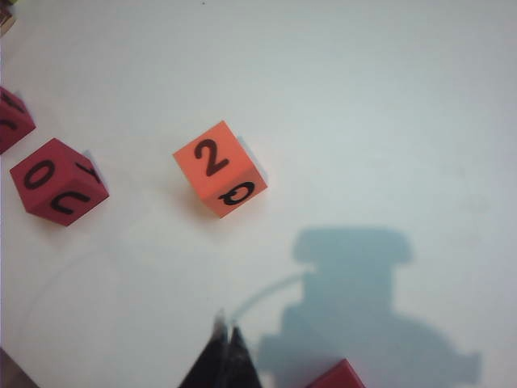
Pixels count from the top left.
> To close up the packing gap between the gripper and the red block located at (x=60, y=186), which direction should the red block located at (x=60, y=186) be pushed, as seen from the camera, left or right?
Right.
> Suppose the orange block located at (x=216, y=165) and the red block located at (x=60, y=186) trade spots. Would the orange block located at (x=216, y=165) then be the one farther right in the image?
No.
